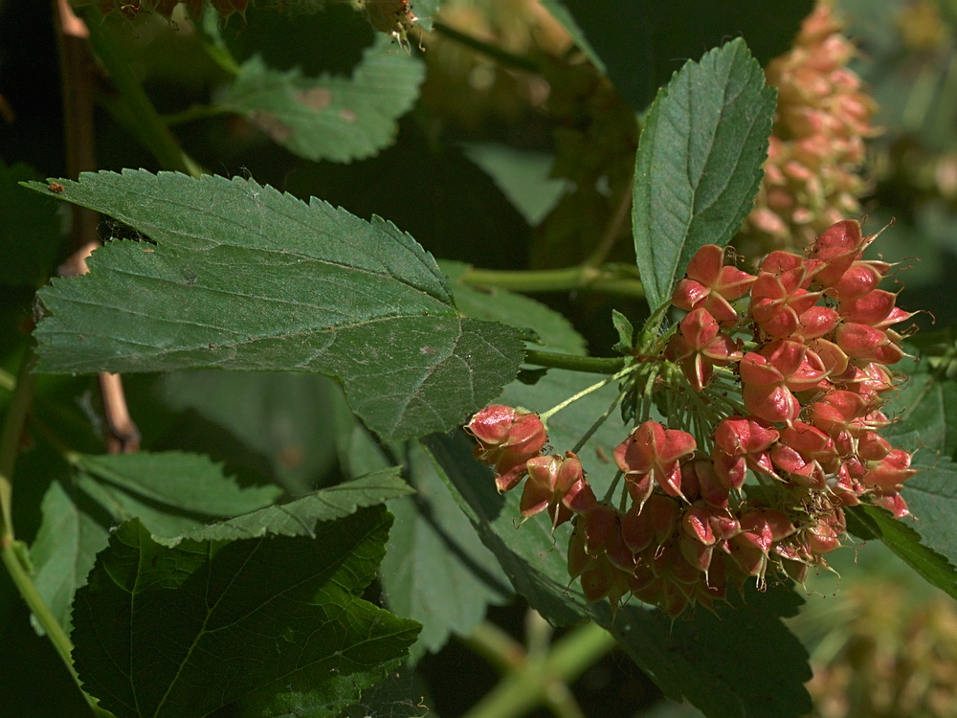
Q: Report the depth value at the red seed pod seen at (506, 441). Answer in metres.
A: 0.168 metres
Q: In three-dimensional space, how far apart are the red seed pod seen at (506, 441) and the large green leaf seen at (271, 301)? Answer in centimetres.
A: 3.0 centimetres
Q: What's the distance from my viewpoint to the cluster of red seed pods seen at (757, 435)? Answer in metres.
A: 0.162 metres
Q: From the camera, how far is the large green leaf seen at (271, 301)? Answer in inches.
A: 6.5 inches
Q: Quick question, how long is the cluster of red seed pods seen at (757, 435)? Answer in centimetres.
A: 4.7 centimetres
